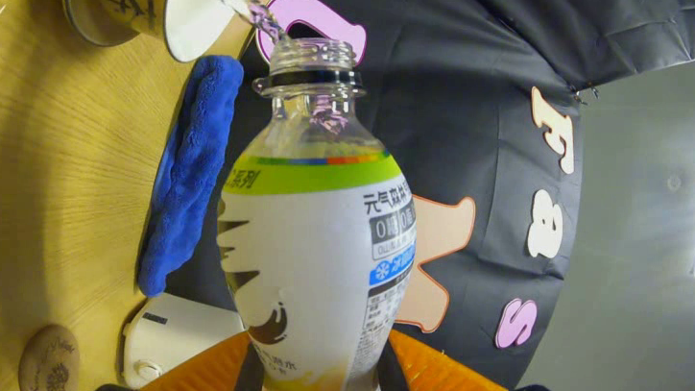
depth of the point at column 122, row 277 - 11.0 in
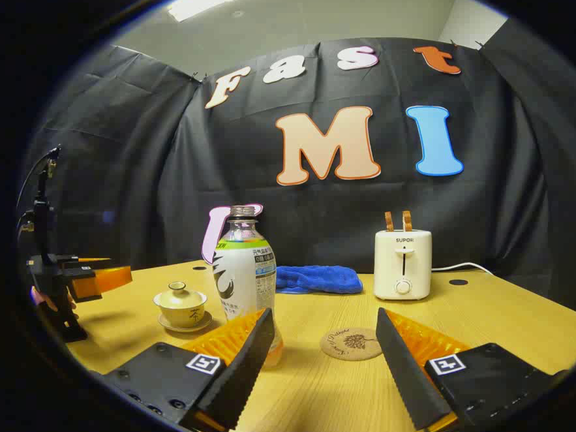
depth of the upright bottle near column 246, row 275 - 7.4 in
